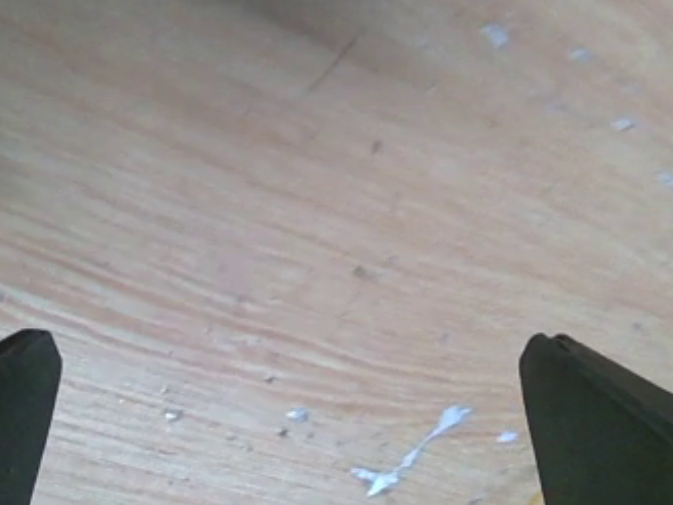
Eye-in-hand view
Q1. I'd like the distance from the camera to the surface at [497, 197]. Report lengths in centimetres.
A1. 22.8

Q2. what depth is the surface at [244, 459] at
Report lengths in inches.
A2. 8.7

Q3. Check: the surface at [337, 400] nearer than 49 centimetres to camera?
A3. Yes

